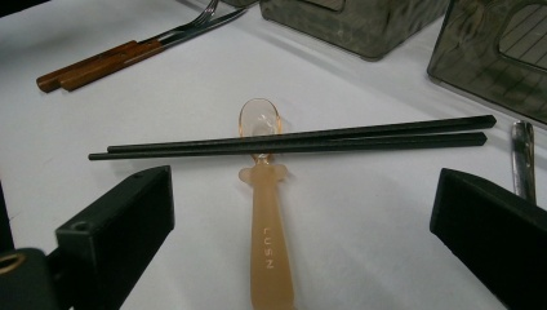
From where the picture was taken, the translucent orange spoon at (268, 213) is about 5.4 inches away.
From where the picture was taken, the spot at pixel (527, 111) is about 6.6 inches away.
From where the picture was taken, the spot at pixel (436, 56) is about 7.5 inches away.
